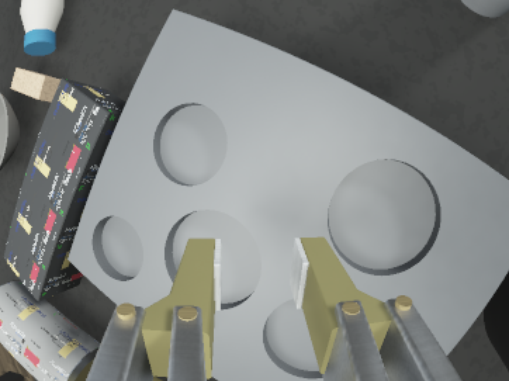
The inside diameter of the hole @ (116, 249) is 0.04 metres.
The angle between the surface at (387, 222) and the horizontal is 0 degrees.
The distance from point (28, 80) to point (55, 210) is 0.13 metres.
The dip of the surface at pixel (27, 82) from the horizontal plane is 0 degrees.
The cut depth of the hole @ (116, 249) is 0.01 metres.
